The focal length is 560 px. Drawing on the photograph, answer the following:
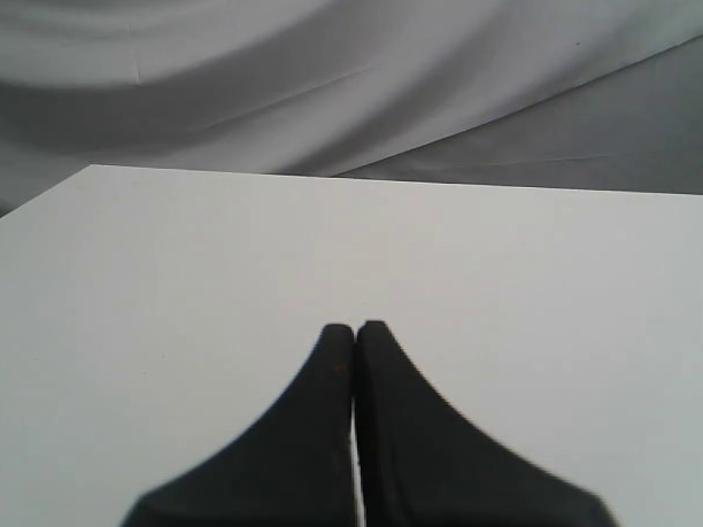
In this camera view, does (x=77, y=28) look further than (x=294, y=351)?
Yes

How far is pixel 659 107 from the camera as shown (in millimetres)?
1111

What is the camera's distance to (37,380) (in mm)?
413

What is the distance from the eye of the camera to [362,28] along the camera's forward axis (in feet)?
3.482

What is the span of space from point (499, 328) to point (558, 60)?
824 mm

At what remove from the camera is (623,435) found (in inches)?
13.89

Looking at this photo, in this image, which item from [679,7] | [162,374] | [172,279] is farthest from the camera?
[679,7]

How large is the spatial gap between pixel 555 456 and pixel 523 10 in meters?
0.920

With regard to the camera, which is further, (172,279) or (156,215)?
(156,215)

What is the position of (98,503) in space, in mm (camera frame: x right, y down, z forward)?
(-140, 132, 322)

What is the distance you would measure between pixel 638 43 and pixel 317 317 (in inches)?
36.65

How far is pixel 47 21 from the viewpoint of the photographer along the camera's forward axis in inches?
42.71

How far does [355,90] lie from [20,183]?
0.781 meters

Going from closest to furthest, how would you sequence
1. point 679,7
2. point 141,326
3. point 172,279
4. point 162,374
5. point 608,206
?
point 162,374, point 141,326, point 172,279, point 608,206, point 679,7

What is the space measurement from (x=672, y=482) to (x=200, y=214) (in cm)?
51.8

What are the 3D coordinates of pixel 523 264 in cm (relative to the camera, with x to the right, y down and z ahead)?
(16.2, 0.1, 53.5)

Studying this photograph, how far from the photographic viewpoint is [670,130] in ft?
3.702

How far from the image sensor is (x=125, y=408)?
387 mm

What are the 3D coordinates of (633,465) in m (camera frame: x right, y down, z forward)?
(0.161, 0.115, 0.334)

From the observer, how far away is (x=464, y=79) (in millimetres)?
1130

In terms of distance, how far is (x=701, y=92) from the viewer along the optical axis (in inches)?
42.67

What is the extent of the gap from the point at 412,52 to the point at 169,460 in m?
0.942

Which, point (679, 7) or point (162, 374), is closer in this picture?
point (162, 374)
